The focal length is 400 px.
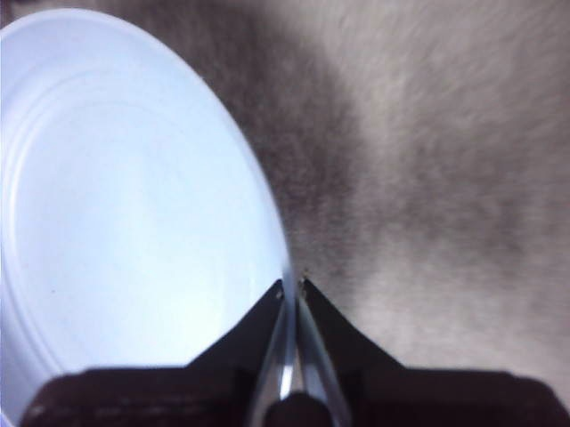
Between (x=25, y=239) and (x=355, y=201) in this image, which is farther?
(x=25, y=239)

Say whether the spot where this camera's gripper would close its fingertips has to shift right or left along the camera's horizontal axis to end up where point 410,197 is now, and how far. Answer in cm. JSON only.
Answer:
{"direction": "right", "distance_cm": 4.0}

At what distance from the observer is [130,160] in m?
0.168

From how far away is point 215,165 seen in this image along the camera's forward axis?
0.155 m

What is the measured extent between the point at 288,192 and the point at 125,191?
0.071 meters

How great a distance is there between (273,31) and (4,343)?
0.189 meters

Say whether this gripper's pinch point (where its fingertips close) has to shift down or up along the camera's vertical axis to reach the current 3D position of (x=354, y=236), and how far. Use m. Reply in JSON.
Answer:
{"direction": "up", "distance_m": 0.021}

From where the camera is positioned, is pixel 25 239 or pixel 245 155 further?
pixel 25 239

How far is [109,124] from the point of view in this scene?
0.168 m

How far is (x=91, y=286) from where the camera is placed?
0.187 meters

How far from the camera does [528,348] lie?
131 mm

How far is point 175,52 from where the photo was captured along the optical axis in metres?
0.175

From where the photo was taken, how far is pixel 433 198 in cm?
13.8

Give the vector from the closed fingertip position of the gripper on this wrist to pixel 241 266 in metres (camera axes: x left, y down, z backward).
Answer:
(0.021, -0.009, -0.033)

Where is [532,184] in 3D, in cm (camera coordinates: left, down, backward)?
(-7.4, -0.9, -12.5)

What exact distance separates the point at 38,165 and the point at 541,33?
20.3 cm

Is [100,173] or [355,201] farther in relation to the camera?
[100,173]

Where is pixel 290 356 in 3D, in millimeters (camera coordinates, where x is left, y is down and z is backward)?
(0, 43, -119)

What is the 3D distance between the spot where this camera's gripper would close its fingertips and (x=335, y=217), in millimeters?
44

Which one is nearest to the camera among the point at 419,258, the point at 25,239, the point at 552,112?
the point at 552,112

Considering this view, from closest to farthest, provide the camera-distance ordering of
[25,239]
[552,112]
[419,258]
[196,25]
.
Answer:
1. [552,112]
2. [419,258]
3. [196,25]
4. [25,239]

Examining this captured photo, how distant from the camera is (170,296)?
17.2cm

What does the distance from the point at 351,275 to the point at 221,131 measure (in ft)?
0.243

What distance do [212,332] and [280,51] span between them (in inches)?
4.51

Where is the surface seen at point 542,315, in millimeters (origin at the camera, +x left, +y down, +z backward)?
(-80, 33, -128)

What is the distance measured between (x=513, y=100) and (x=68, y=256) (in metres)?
0.192

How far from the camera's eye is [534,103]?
121 mm
